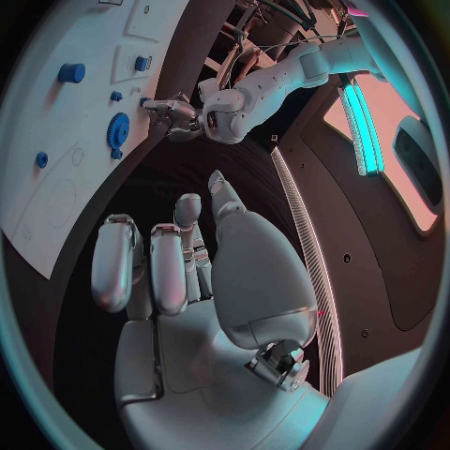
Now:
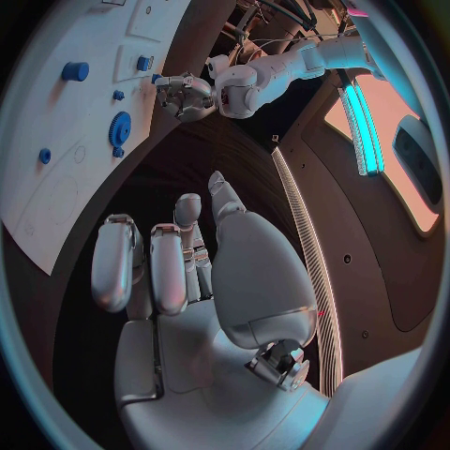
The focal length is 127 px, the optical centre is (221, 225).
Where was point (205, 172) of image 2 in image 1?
[205, 171]
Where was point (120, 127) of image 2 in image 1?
[118, 129]
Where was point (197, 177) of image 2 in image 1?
[196, 177]
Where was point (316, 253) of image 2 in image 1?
[316, 254]
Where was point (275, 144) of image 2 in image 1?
[274, 144]
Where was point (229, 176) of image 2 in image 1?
[228, 176]
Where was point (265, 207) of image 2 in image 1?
[265, 207]
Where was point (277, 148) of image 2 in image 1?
[276, 148]
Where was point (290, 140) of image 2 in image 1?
[289, 140]
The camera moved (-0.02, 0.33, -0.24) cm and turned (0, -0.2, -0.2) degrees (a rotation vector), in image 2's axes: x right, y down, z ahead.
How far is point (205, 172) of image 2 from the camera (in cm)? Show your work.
Match in image 1: (205, 171)
Lens distortion: too large to triangulate
Estimated depth ≈ 113.4 cm
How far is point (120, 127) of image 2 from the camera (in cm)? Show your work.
Match in image 1: (118, 129)
Lens distortion: too large to triangulate
Estimated depth ≈ 17.1 cm
